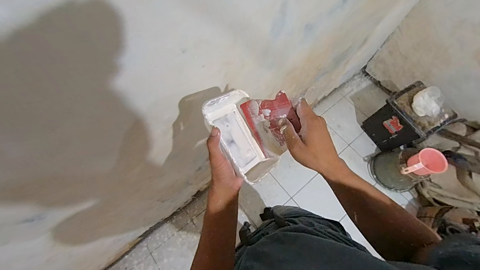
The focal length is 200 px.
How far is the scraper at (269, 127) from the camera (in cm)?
38.5
